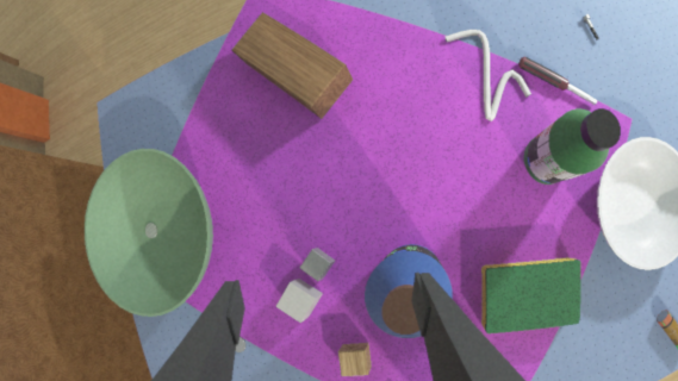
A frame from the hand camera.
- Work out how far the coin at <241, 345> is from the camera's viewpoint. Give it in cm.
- 42.3 centimeters.
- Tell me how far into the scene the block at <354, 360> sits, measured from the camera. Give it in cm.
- 37.1 centimeters.
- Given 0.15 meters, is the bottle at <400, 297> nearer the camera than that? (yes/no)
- No.
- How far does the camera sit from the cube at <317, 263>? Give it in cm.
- 39.1 centimeters.
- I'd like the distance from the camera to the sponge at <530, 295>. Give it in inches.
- 13.4 inches.
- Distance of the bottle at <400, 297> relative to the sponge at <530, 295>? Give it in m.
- 0.189 meters.
